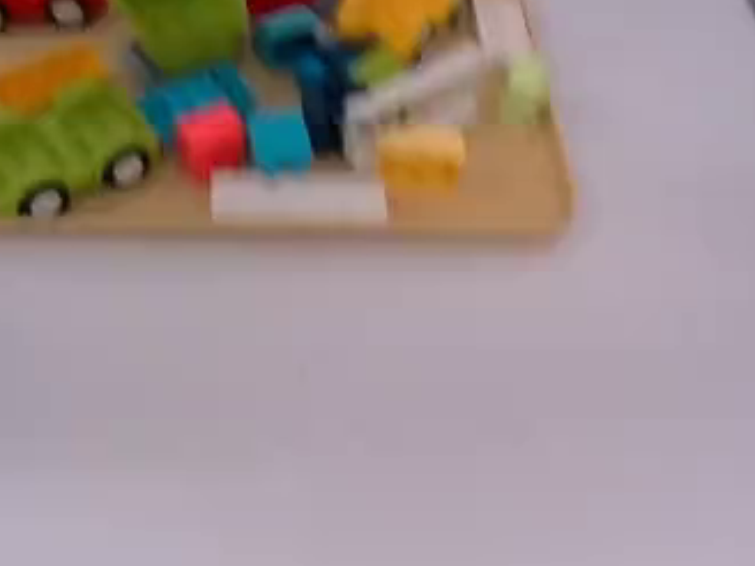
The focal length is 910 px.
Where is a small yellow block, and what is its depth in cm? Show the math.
Location: (422, 153)
Edges: (378, 158), (466, 158)
Size in pixels = 466 - 378 = 88 px
Actual size ≈ 4.8 cm
Distance = focal length * actual size / size in pixels = 910 * 4.8 / 88 = 49.6 cm
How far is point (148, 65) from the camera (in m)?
0.53
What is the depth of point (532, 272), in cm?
50.0
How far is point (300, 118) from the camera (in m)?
0.50
